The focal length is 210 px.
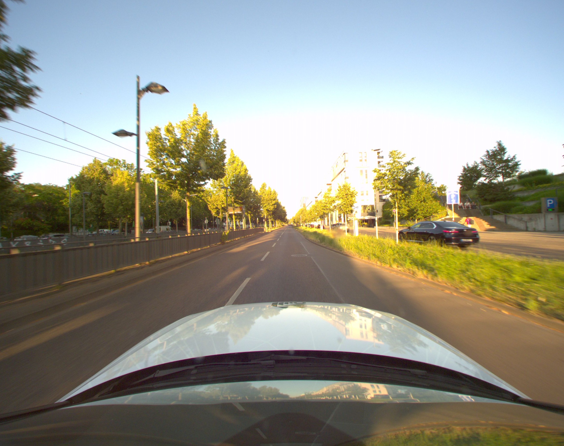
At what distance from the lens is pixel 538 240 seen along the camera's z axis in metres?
12.9

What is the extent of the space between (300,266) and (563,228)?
26.8 meters

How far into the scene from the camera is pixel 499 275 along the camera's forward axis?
15.6 ft

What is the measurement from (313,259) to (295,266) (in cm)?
178

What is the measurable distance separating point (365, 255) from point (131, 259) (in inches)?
333

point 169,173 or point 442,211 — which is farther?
point 442,211

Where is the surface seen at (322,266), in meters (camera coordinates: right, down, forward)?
(1.32, 1.57, 7.59)

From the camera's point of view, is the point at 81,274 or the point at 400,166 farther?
the point at 400,166

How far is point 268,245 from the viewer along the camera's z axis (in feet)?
51.9

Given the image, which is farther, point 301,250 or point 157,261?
point 301,250

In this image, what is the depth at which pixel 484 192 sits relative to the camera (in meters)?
27.5

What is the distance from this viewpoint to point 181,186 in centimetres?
1150

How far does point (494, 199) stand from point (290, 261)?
105 ft

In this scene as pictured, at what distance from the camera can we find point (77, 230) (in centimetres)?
4257

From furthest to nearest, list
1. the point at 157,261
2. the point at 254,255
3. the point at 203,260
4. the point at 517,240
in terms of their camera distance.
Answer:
the point at 517,240, the point at 254,255, the point at 203,260, the point at 157,261

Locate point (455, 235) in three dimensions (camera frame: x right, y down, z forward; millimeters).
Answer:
(8750, 695, 10868)

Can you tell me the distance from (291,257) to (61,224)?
58.0 m

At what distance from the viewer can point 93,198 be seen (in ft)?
97.5

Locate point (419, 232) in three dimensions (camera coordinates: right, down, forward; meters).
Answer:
(8.29, 0.67, 13.07)

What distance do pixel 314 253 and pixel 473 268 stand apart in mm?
6504

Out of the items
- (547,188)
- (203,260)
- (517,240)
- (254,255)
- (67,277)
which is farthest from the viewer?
(547,188)

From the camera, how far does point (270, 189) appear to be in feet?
163

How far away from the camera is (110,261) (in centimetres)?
586
